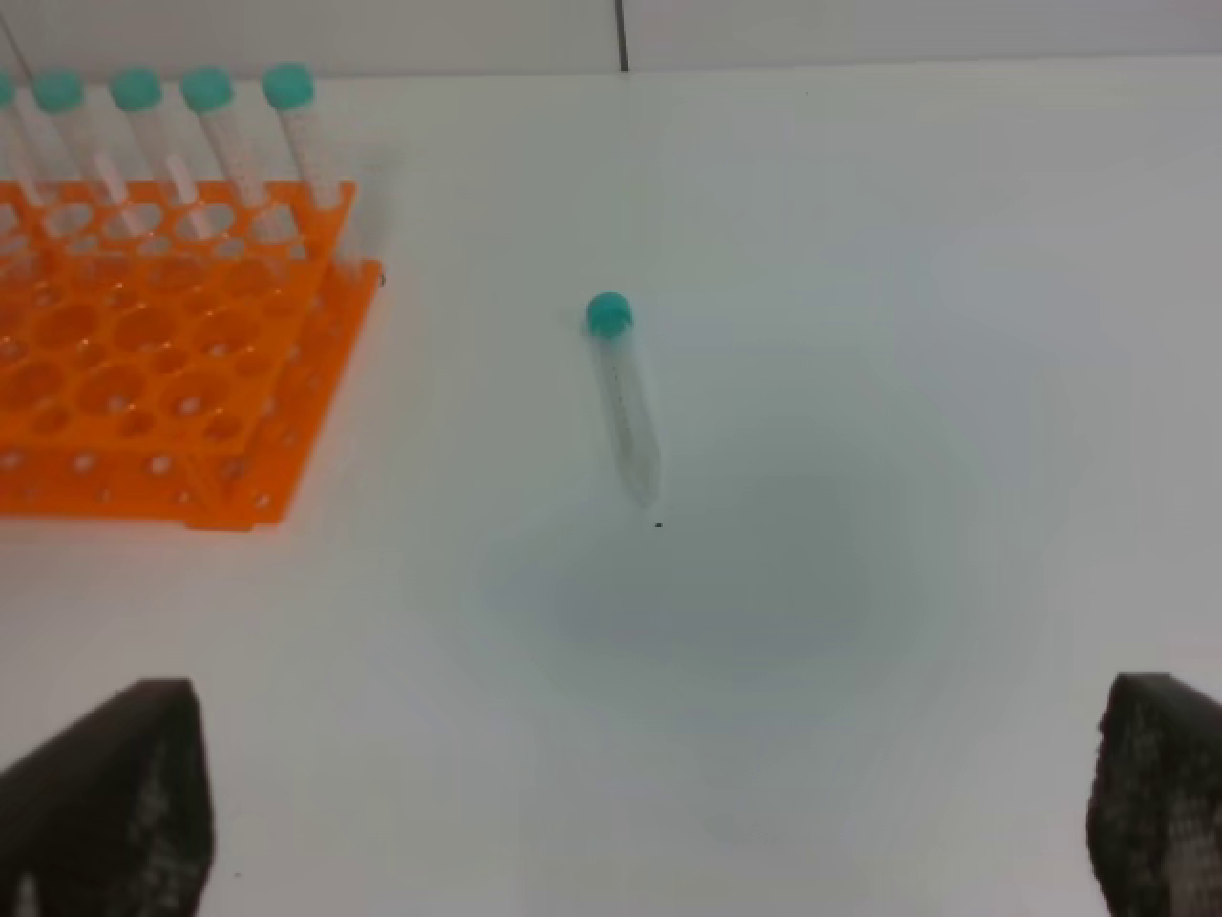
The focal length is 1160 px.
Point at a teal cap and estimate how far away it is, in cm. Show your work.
Location: (287, 81)
Endpoints: (265, 90), (312, 81)
Size in the image = sqrt((312 - 265)^2 + (90 - 81)^2) = 48 px
Real size ≈ 2.0 cm
Depth = focal length * real size / size in the image = 1160 * 2.0 / 48 = 48.3 cm
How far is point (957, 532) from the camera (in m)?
0.470
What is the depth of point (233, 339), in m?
0.517
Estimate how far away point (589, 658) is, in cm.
43.8
